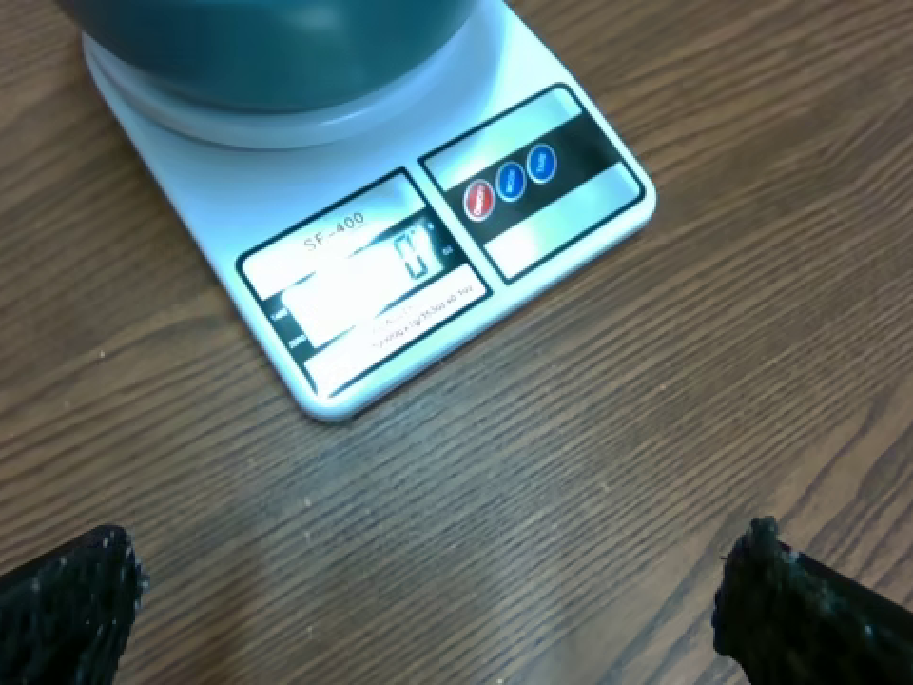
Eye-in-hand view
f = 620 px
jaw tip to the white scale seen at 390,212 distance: 5.6in
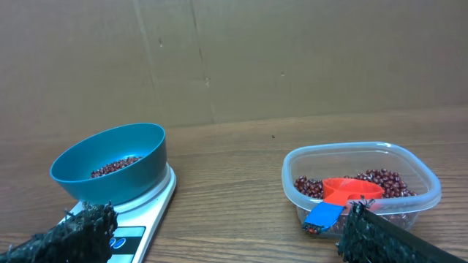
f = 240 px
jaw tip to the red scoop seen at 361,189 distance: 9.3in
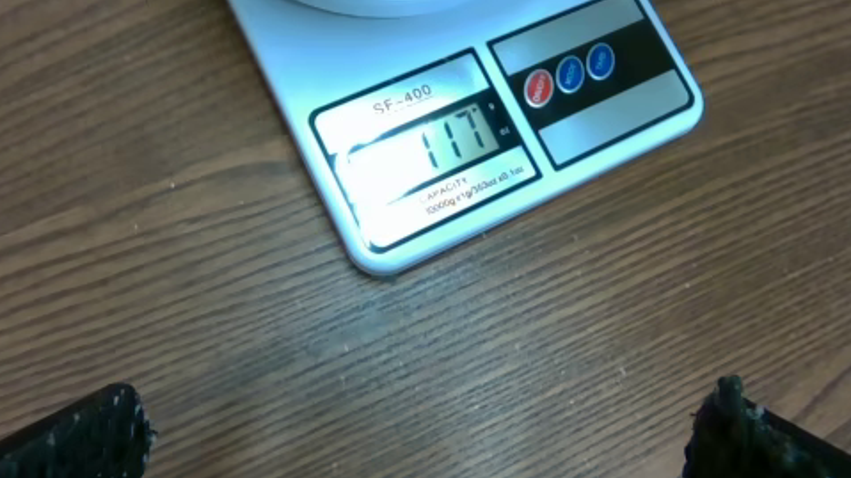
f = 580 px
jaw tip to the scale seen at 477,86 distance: 5.7in
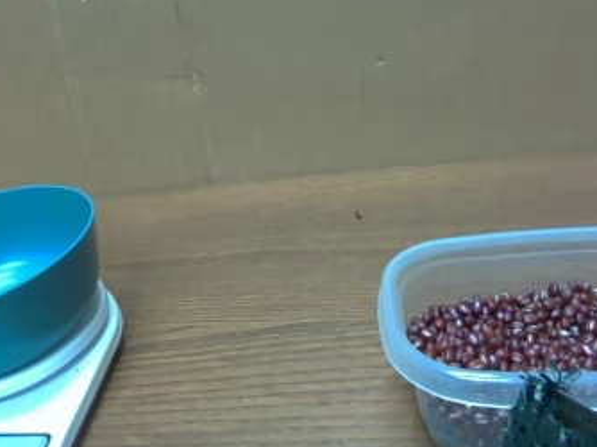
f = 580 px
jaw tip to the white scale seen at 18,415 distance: 11.4in
